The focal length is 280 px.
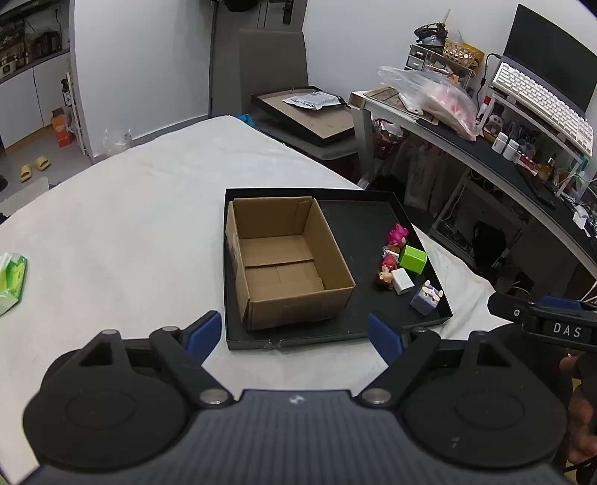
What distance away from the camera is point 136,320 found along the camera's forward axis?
383 mm

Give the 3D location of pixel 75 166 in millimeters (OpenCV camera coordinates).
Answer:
(-1439, -543, 1335)

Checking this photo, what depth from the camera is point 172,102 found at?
1.51 m

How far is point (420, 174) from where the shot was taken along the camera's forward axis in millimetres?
869

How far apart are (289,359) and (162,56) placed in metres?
1.76

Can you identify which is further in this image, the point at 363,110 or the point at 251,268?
the point at 363,110

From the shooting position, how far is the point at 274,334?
1.342 feet

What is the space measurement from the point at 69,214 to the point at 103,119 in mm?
1139

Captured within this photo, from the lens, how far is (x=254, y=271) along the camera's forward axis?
1.554 ft

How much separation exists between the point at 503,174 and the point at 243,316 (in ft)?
1.94

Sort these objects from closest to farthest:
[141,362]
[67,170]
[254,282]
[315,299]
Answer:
[141,362] → [315,299] → [254,282] → [67,170]

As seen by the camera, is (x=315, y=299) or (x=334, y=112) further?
(x=334, y=112)

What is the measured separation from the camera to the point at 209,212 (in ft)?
1.86

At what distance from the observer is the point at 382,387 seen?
61mm

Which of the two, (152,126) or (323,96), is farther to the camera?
(152,126)

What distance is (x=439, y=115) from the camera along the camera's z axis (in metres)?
0.55

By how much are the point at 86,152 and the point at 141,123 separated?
1.454 ft

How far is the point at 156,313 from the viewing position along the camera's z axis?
0.40m

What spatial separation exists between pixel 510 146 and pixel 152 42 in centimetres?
178.2

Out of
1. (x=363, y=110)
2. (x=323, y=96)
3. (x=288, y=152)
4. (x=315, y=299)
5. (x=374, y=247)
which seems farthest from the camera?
(x=323, y=96)

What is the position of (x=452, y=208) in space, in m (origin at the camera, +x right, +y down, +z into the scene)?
(0.553, -0.143, 0.858)

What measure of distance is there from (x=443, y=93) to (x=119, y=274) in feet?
2.59

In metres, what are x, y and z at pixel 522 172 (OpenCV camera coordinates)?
(0.572, -0.192, 0.504)
